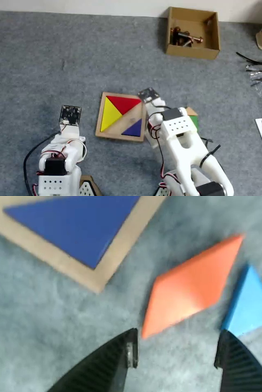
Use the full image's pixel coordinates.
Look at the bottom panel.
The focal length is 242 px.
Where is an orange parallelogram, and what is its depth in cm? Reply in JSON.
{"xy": [190, 287], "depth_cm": 12.3}
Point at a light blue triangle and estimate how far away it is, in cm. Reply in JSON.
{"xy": [250, 303], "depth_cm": 12.7}
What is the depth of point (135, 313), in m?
0.141
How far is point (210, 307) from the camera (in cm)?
13.8
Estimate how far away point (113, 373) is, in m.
0.093
